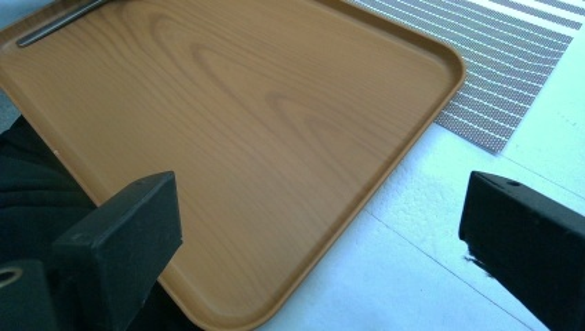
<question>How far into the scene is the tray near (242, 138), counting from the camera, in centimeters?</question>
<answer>22.3 cm.</answer>
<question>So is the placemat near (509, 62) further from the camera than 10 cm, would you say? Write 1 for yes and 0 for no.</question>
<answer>1</answer>
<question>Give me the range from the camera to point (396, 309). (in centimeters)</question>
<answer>16.4 cm.</answer>
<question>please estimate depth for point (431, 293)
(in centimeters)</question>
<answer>16.8 cm.</answer>
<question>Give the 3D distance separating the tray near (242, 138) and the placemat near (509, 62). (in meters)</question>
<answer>0.228 m.</answer>
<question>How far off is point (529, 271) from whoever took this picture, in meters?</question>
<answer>0.073 m.</answer>
